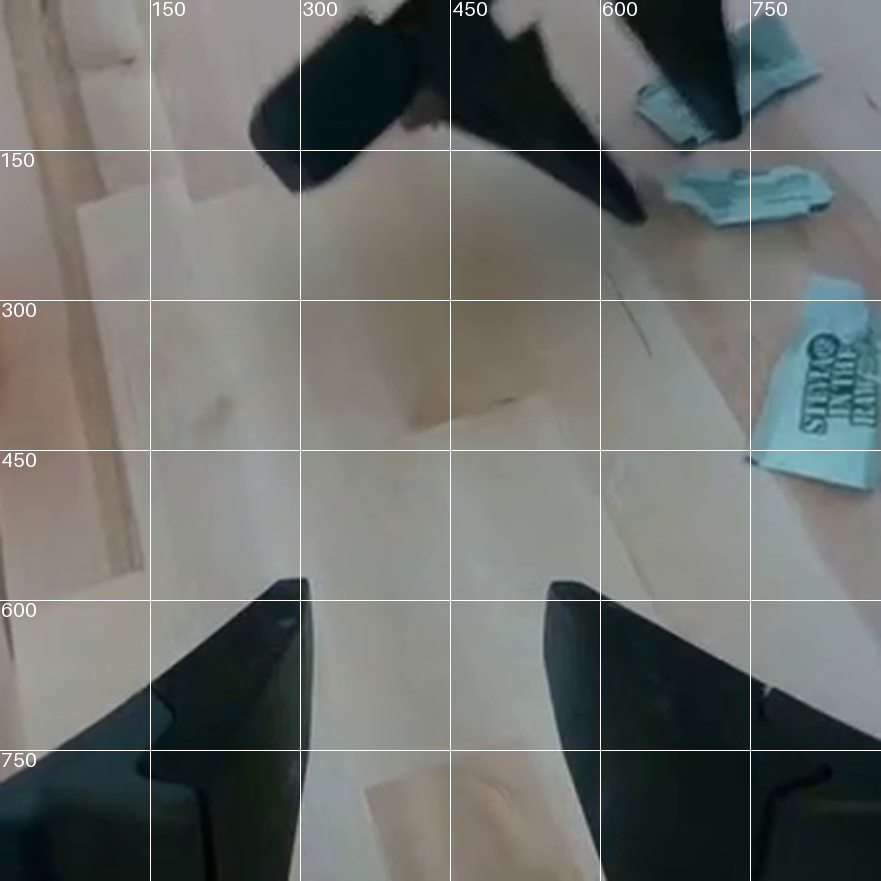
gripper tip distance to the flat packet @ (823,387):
7.1 inches
